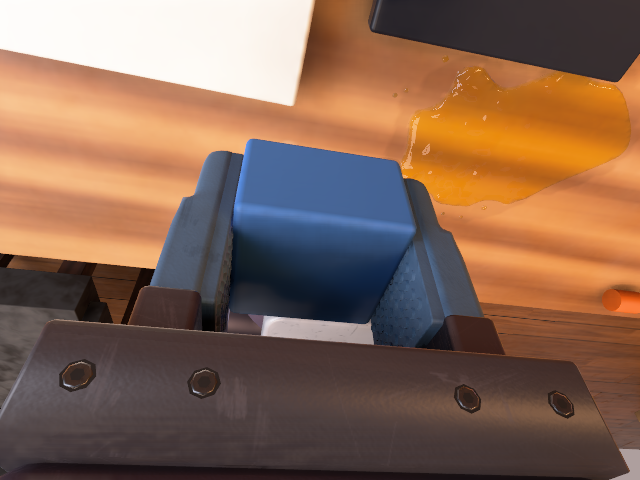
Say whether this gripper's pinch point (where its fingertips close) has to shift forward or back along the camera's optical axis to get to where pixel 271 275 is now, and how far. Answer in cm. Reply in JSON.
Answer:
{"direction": "back", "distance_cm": 2.4}

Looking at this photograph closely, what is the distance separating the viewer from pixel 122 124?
0.610 ft

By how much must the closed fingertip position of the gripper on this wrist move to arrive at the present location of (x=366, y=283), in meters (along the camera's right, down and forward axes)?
(0.016, 0.022, -0.020)

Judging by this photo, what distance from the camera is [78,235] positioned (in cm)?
23.8

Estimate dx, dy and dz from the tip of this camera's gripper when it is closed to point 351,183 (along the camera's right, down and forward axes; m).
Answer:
(0.011, -0.005, -0.027)

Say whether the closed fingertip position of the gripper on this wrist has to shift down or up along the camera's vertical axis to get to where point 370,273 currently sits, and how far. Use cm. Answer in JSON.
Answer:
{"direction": "down", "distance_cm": 1.9}

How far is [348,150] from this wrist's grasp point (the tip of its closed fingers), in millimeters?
79

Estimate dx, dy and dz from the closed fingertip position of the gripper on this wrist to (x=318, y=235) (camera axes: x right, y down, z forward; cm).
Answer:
(0.3, 0.9, -3.4)

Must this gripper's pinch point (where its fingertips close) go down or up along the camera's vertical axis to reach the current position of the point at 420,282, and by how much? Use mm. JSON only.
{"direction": "down", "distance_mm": 20}

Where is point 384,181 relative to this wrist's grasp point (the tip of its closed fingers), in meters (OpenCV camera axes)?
(0.021, -0.006, -0.024)

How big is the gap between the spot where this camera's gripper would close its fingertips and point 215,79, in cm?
7.2

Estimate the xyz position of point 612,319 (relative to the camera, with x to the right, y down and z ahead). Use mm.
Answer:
(1276, 347, 1720)

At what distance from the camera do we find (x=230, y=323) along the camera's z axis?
0.648 meters

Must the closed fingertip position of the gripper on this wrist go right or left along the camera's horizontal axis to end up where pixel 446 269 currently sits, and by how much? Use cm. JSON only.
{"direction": "right", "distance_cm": 3.4}

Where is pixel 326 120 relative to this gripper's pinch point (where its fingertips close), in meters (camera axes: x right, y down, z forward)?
(0.006, -0.047, 0.056)

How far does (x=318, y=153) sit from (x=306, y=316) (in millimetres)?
50

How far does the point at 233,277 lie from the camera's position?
10.8 cm

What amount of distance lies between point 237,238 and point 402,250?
4.2 cm

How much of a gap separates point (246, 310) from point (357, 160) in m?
0.055

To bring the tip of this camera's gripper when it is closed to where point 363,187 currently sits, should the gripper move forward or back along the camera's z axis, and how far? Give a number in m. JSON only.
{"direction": "back", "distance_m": 0.028}
